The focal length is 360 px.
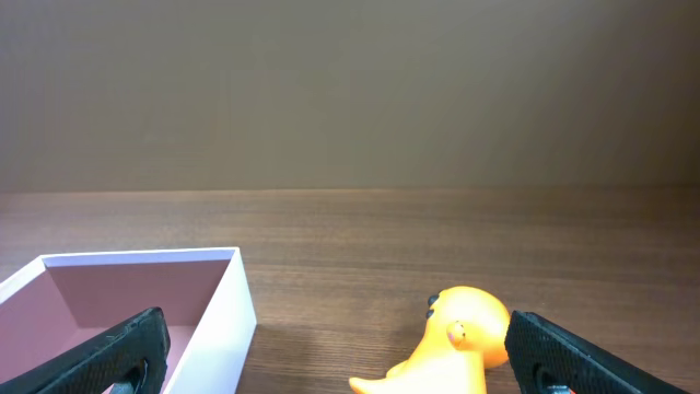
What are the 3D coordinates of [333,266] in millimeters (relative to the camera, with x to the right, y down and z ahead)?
(-17, 87, 437)

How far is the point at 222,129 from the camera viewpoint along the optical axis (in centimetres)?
62.7

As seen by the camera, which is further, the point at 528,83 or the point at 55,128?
the point at 55,128

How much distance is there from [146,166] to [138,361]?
695 millimetres

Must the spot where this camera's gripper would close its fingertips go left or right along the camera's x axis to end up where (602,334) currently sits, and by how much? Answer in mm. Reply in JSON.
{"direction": "right", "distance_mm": 231}

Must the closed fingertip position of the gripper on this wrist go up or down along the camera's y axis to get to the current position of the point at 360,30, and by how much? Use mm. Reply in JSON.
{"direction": "up", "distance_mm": 283}

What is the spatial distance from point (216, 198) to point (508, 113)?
519 millimetres

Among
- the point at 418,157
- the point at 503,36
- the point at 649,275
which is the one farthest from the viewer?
the point at 418,157

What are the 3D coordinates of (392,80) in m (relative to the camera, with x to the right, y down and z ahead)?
(0.072, -0.182, 0.559)

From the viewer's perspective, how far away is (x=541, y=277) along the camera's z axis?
1.295 ft

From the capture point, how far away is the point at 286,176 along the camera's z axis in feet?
2.155

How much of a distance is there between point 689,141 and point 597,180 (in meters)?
0.134

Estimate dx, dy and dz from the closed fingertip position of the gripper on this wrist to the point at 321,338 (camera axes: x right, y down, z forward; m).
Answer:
(-0.024, 0.100, 0.240)

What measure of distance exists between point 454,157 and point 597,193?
0.236 metres

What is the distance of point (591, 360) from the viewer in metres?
0.066

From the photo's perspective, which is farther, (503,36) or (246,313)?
(503,36)

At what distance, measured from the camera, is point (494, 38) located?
1.693 feet

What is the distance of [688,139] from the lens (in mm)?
550

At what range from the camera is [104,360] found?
0.069 metres

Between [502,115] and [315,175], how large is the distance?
330 mm

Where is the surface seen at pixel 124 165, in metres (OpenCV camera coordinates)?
(-0.432, -0.058, 0.684)

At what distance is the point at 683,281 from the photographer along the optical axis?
37.4cm

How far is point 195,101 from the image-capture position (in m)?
0.610

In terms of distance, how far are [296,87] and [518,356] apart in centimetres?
55.1

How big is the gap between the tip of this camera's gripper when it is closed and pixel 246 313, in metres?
0.261

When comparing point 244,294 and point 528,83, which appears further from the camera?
point 528,83

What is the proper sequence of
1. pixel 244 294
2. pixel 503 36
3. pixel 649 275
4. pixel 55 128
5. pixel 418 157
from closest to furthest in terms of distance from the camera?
pixel 244 294
pixel 649 275
pixel 503 36
pixel 418 157
pixel 55 128
